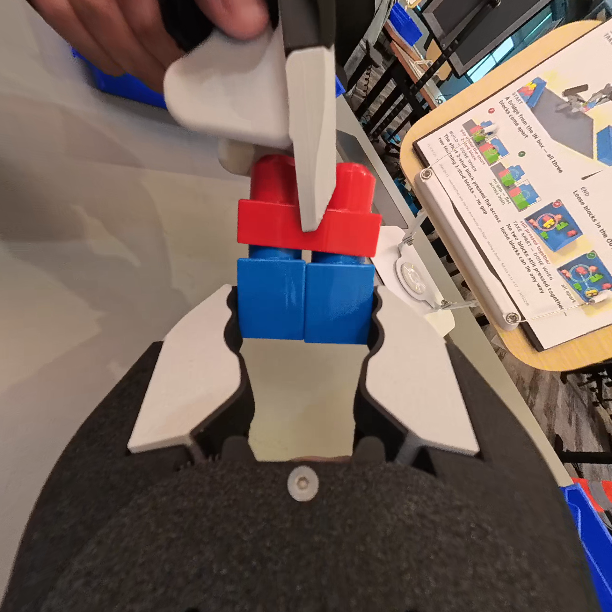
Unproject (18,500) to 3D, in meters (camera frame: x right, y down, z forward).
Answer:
(-0.144, 0.097, 0.128)

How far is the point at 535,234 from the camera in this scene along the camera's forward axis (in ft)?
0.936

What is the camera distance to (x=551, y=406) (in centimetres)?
262.9

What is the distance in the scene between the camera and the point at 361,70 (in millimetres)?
1286

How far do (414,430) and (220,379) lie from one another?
5.4 cm

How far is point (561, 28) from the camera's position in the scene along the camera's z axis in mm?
282

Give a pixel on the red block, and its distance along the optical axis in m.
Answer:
(309, 240), 0.114 m

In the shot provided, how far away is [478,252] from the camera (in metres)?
0.287

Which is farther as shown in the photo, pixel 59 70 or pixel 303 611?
pixel 59 70

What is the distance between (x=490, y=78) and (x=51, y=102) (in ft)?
1.489

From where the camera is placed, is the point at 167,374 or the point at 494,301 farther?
the point at 494,301

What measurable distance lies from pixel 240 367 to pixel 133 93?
0.338 m

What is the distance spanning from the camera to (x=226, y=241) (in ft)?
0.874

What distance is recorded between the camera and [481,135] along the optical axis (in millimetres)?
304

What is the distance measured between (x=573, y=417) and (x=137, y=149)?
4383 millimetres

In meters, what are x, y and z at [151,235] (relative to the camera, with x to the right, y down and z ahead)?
(-0.135, -0.061, 0.223)

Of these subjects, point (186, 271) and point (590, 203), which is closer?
point (186, 271)

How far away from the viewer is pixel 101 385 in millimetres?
164
